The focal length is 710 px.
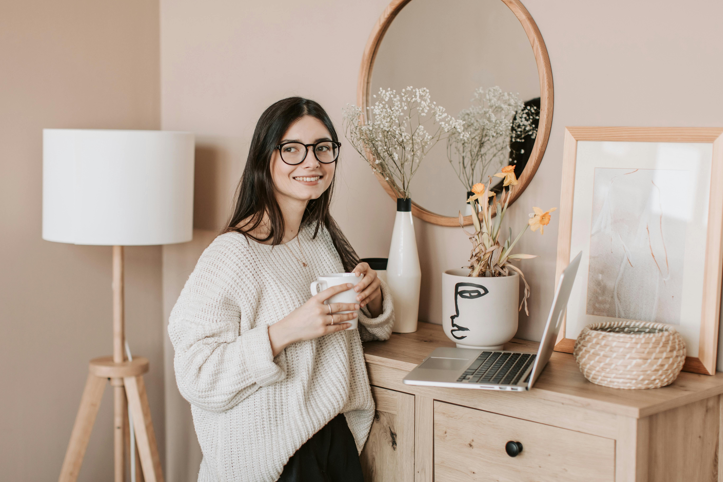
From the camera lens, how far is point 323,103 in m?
2.15

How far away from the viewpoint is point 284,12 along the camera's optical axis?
2.21 metres

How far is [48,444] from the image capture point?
90.1 inches

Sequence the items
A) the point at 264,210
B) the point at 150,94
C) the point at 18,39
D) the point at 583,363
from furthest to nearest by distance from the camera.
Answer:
the point at 150,94, the point at 18,39, the point at 264,210, the point at 583,363

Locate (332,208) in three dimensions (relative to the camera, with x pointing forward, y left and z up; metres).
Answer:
(2.18, 0.09, 0.10)

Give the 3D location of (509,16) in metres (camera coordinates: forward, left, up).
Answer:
(1.74, -0.36, 0.55)

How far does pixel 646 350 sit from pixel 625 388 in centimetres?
8

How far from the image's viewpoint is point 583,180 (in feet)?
5.36

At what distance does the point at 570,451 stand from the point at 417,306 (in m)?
0.63

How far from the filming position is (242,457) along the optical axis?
1493mm

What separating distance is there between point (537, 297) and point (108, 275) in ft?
4.81

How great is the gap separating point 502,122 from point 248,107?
3.02 feet

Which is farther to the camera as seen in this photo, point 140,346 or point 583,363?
point 140,346

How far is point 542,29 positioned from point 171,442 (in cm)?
194

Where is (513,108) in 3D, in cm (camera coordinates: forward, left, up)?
(176, -38, 33)

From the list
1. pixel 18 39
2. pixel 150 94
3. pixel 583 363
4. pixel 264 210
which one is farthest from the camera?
pixel 150 94

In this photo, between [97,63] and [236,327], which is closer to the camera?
[236,327]

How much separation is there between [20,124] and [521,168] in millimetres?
1497

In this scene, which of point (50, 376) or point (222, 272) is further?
point (50, 376)

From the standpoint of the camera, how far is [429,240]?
6.40 ft

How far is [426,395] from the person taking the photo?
60.0 inches

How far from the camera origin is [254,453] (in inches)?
58.6

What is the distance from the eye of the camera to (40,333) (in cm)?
223
